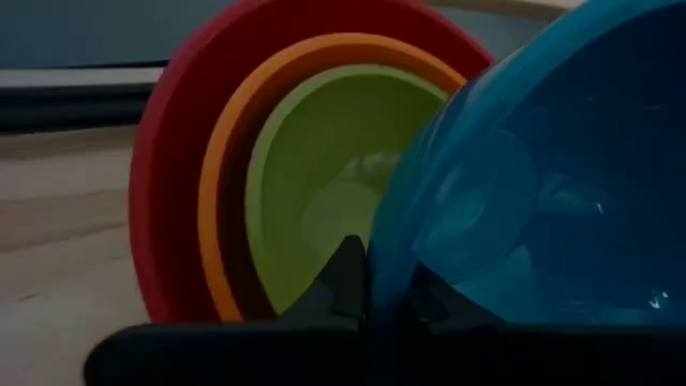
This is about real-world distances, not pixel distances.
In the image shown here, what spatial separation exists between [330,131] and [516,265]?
0.418 feet

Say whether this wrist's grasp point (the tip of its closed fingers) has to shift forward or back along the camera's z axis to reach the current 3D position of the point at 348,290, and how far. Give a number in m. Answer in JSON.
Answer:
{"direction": "back", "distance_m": 0.038}

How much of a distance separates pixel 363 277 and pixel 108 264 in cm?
19.6

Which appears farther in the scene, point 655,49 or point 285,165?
point 285,165

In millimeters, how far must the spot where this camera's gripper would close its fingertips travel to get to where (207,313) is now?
75

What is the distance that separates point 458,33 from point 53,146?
270 millimetres

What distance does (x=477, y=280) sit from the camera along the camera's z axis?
0.14m

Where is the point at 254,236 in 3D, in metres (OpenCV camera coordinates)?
(-0.040, 0.018, 0.153)

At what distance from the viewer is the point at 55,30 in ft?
0.74

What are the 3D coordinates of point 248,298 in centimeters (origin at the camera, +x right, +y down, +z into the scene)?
(-4.1, 4.3, 14.6)

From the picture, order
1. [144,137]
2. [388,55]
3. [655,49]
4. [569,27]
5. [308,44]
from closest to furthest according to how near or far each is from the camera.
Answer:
1. [569,27]
2. [655,49]
3. [144,137]
4. [308,44]
5. [388,55]

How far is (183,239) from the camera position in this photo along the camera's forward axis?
0.460 ft

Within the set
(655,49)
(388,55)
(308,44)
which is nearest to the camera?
(655,49)

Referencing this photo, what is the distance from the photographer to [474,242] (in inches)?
5.22

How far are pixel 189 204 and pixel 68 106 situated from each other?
0.457ft

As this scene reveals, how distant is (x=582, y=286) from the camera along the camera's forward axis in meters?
0.14

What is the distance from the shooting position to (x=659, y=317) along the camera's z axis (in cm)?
13.4

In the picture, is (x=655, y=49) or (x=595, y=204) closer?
(x=655, y=49)

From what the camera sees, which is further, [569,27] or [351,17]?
[351,17]

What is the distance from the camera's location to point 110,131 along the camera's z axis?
0.23m

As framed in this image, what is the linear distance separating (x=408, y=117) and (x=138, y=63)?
7.54 inches

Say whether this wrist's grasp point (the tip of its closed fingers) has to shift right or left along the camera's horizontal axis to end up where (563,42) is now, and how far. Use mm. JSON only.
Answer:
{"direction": "right", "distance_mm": 33}

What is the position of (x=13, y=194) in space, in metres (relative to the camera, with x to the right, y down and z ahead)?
(-0.190, -0.001, 0.196)

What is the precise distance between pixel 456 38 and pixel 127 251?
10.08 inches

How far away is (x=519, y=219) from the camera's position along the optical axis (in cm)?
13.6

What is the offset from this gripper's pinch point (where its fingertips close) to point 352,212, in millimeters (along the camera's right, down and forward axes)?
(-6, -8, 121)

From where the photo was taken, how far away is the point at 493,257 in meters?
0.14
